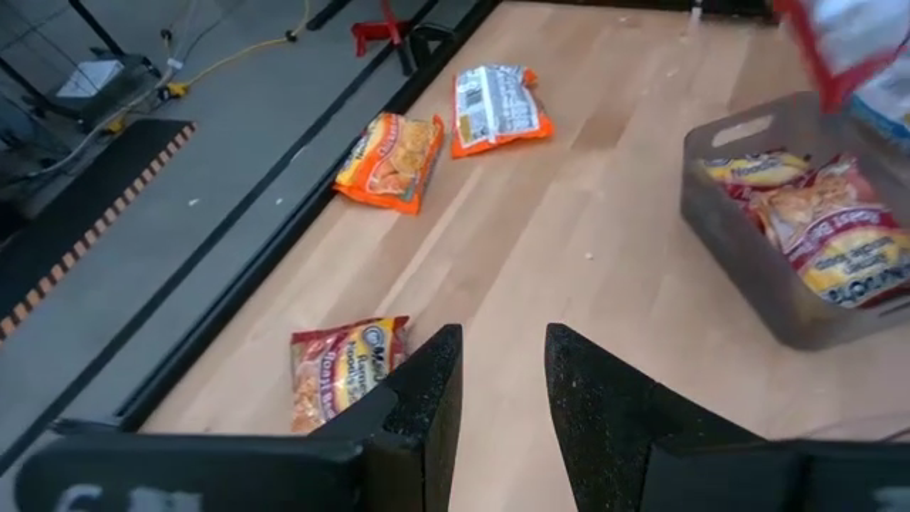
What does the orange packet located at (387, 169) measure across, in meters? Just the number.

0.093

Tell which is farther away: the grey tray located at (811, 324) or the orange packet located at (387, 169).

orange packet

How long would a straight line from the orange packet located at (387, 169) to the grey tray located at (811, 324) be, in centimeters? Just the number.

41.7

